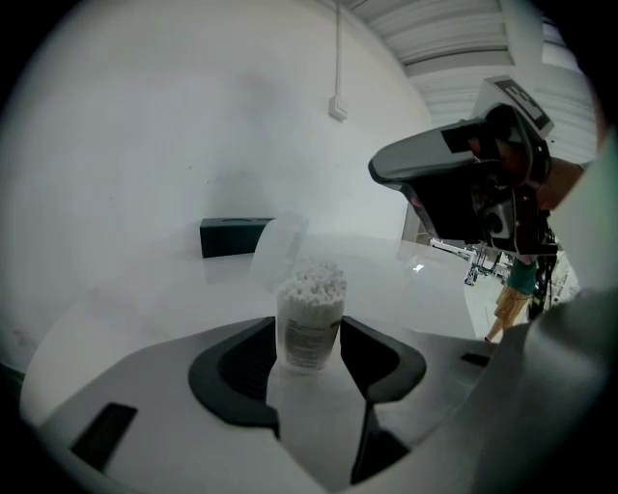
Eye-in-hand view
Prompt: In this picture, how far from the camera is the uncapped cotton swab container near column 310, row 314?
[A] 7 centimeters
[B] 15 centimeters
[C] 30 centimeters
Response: [A]

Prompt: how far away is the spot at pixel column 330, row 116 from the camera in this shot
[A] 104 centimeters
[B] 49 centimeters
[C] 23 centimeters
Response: [B]

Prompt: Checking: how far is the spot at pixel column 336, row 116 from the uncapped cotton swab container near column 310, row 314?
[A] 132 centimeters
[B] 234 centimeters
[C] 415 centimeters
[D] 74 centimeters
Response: [D]

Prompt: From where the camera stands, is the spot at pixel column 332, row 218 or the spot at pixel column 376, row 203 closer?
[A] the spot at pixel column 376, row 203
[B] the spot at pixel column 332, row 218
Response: [B]

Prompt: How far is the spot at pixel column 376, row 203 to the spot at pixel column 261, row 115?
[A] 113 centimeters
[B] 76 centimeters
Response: [B]

